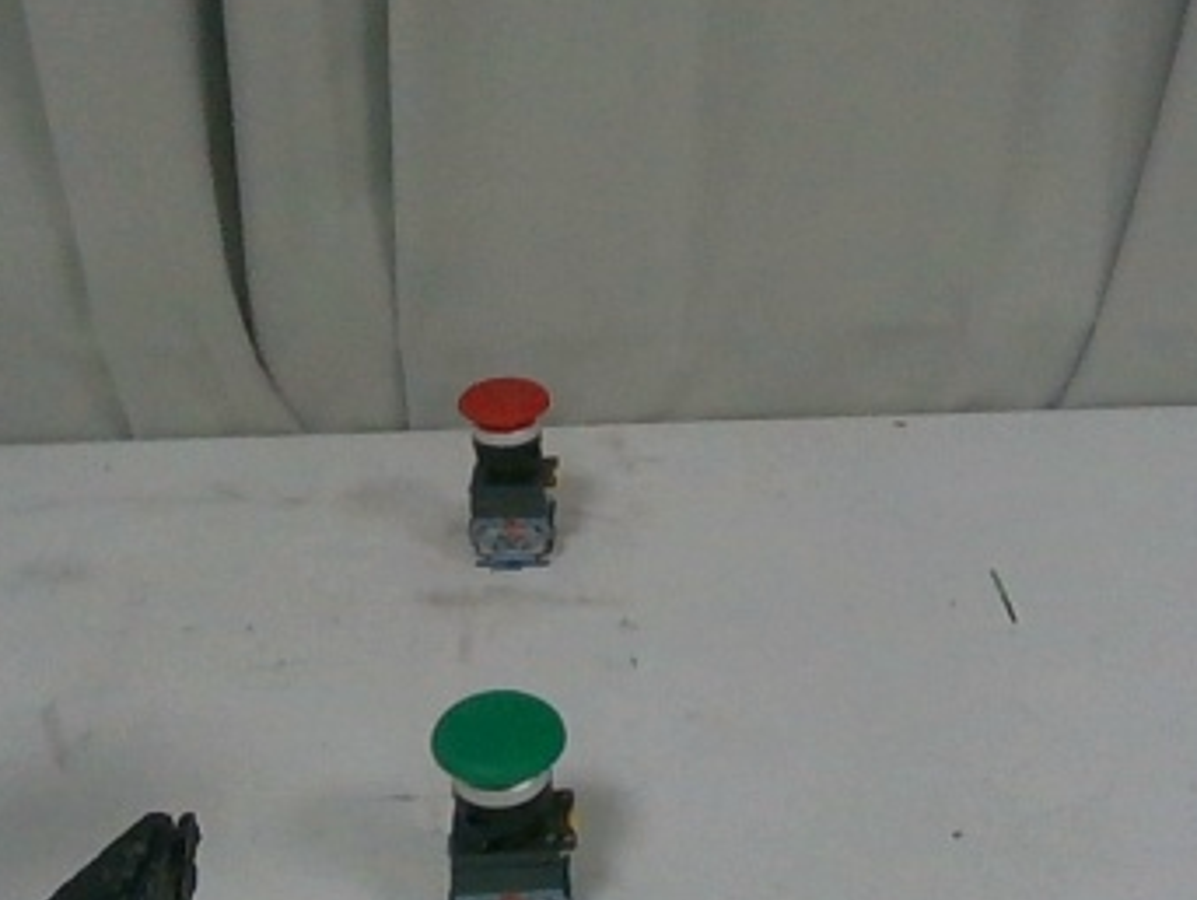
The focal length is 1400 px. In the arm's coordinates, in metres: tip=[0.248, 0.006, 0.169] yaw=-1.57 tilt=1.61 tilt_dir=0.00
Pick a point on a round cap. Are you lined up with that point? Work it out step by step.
Round cap: at (502, 737)
Going straight down, the gripper lands: below the picture
Gap right in the picture ≈ -0.039 m
Gap up in the picture ≈ 0.241 m
Picture right, in the arm's axes = (cos(yaw), sin(yaw)) = (cos(-1.57), sin(-1.57)) = (0.001, -1.000)
Picture up, in the arm's axes = (-sin(yaw), cos(yaw)) = (1.000, 0.001)
Move = gap right × picture right + gap up × picture up = -0.039 × (0.001, -1.000) + 0.241 × (1.000, 0.001) = (0.241, 0.039) m
Target = tip + move = (0.248, 0.006) + (0.241, 0.039) = (0.489, 0.045) m
Distance to move = √(0.241² + 0.039²) = 0.244 m
Lined up (within 0.02 m)? 0.244 ≥ 0.02, so no
